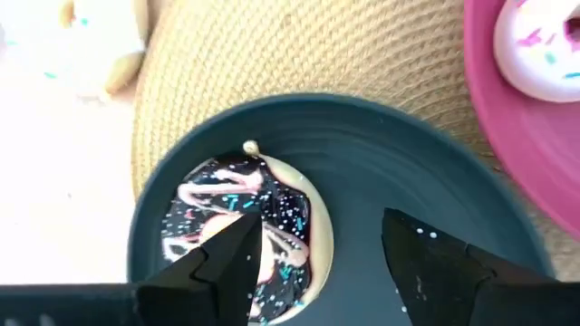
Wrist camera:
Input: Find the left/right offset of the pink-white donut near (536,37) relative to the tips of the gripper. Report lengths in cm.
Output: 8.6 centimetres right
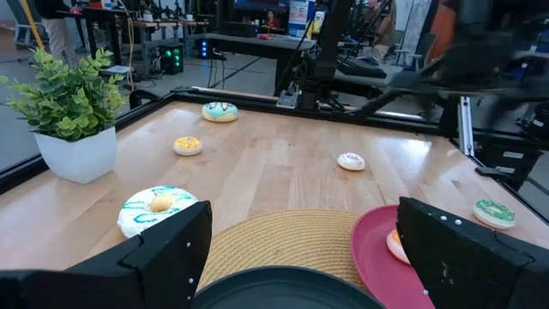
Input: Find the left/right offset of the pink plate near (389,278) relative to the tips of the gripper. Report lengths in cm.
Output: 10.4 centimetres right
